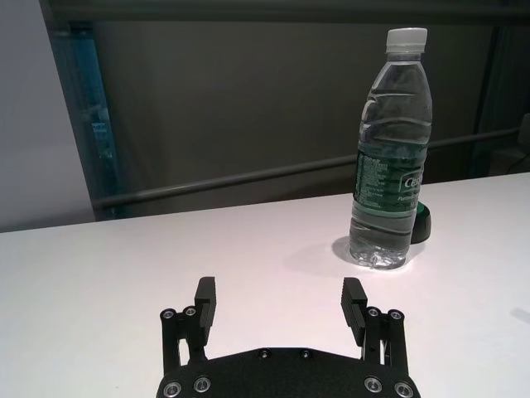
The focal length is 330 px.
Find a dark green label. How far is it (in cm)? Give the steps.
Pixel: (387, 184)
Endpoints: (356, 179), (419, 186)
Size in pixels = sqrt((419 - 356)^2 + (186 - 179)^2) = 63 px
True size ≈ 5.7 cm
Distance from the camera = focal length * true size / size in pixels = 330 * 5.7 / 63 = 29.9 cm
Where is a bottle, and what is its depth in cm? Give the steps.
Pixel: (396, 119)
Endpoints: (379, 268), (406, 28)
Size in pixels = sqrt((406 - 379)^2 + (268 - 28)^2) = 242 px
True size ≈ 22.1 cm
Distance from the camera = focal length * true size / size in pixels = 330 * 22.1 / 242 = 30.1 cm
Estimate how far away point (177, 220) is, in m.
0.450
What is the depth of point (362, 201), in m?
0.320
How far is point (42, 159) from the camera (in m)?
0.430
